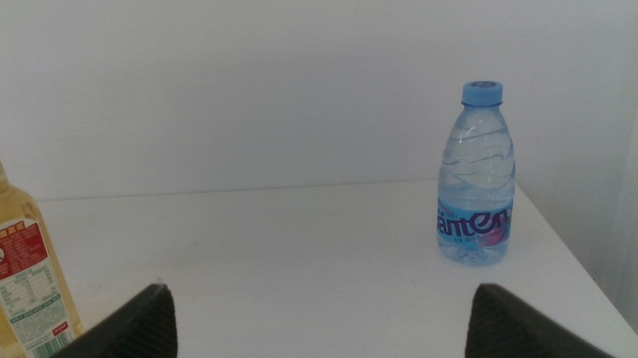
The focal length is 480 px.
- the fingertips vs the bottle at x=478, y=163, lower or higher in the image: lower
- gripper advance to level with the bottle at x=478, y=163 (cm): 30.1
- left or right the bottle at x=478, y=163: right
